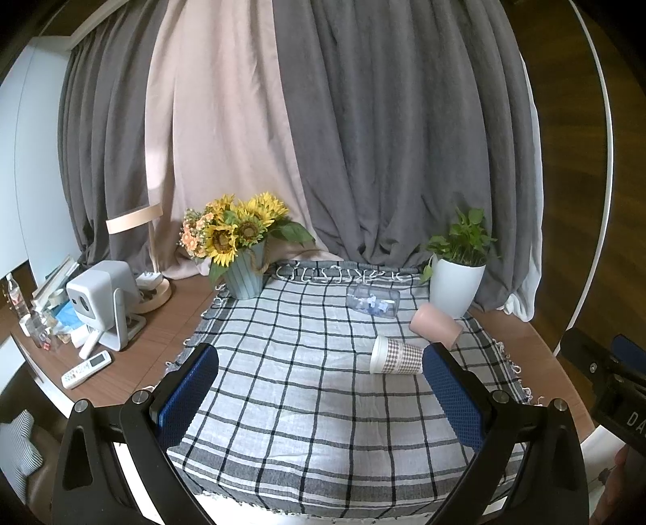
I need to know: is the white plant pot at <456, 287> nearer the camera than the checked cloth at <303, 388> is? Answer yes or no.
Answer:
no
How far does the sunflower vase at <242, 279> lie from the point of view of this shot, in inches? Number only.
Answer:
24.4
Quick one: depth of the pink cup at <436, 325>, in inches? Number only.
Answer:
18.2
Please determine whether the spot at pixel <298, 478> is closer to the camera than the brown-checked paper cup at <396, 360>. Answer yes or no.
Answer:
yes
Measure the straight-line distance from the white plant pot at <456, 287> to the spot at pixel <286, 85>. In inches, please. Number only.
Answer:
27.3
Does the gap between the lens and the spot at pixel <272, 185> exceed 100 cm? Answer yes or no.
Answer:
no
